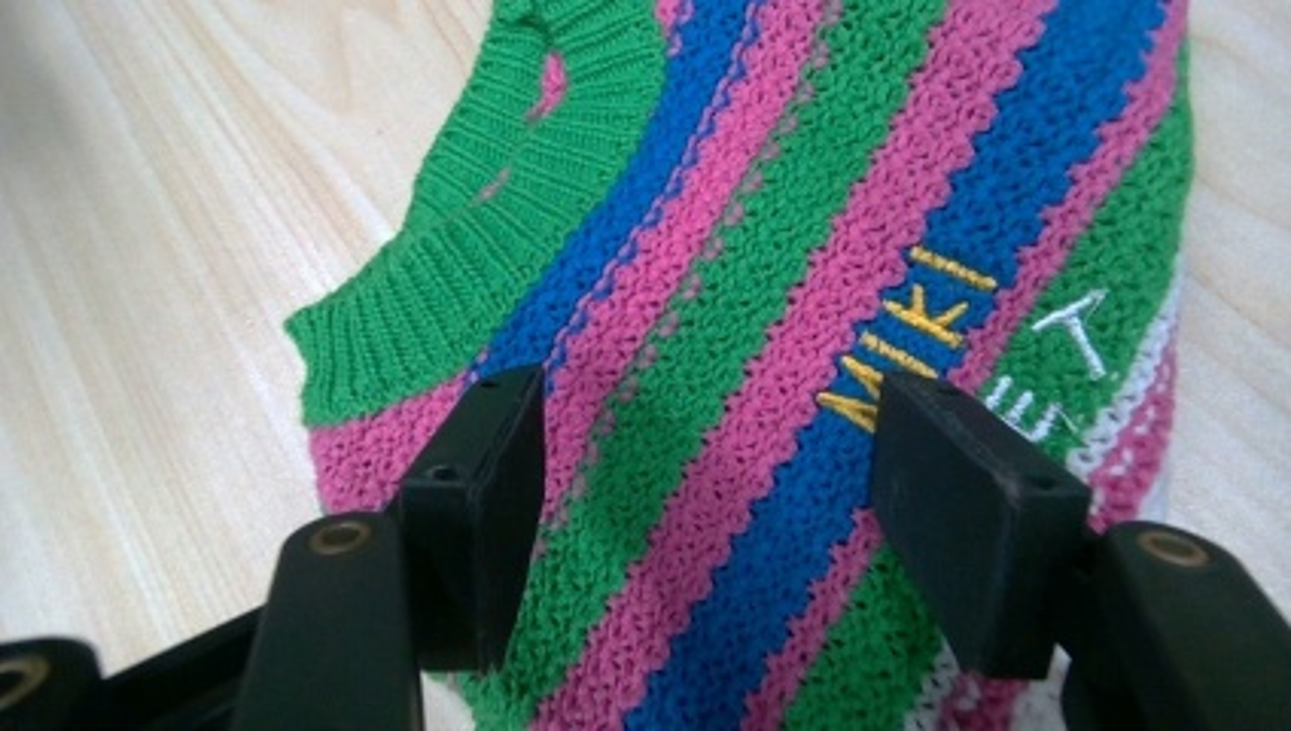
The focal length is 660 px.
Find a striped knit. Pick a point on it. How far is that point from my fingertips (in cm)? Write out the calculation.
Where the fingertips would meet: at (696, 404), depth: about 11.2 cm
Striped knit: at (768, 199), depth: about 9.8 cm
Ahead = object depth - fingertip depth = 9.8 - 11.2 = -1.4 cm
Right of the fingertips: about 0.9 cm
Down from the fingertips: about -3.1 cm
Distance = sqrt(ahead^2 + right^2 + down^2) = sqrt((-1.4)^2 + 0.9^2 + (-3.1)^2) = 3.5 cm
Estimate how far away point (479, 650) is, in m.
0.069
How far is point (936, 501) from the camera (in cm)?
7.4
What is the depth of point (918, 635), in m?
0.085
